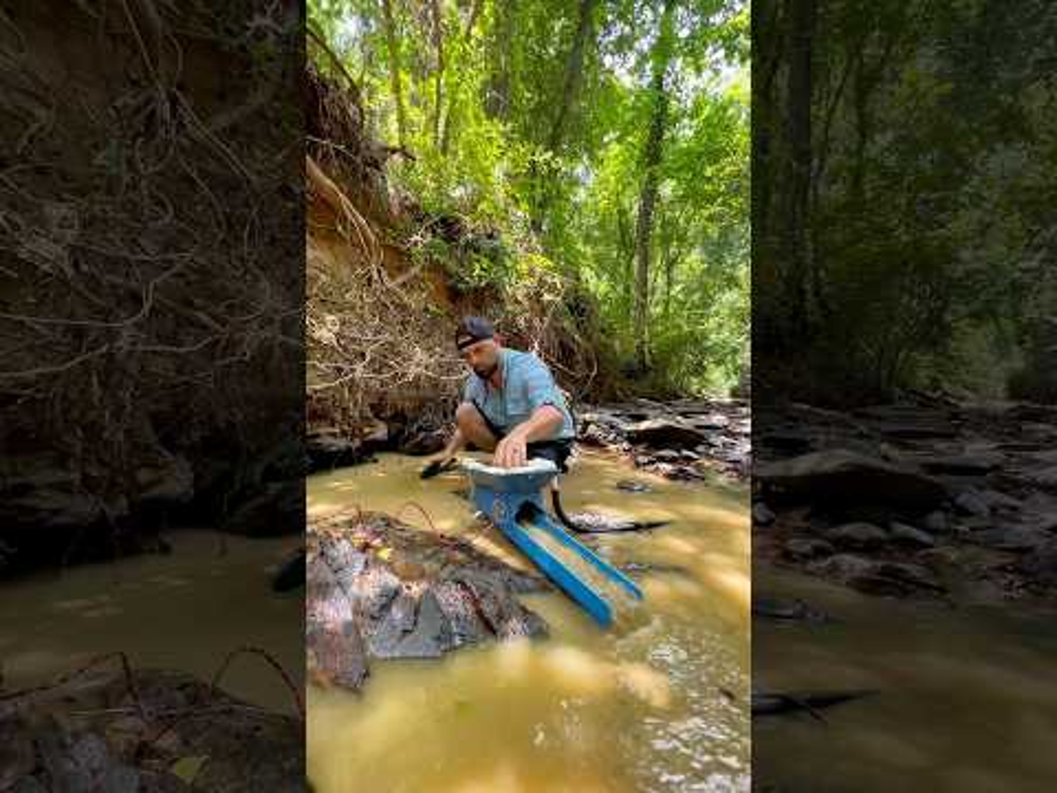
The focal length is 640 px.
Prompt: 120 cm: is the light blue long-sleeve shirt at (518, 393) wider than that? (Y/N)
Response: N

Prompt: How far apart are the light blue long-sleeve shirt at (518, 393) and the man crouching in creek at (507, 404) in real space, point to point, in centimetres?
Response: 11 cm

Prompt: Depth of the light blue long-sleeve shirt at (518, 393) from the viewer, in centimetres?
Response: 363 cm

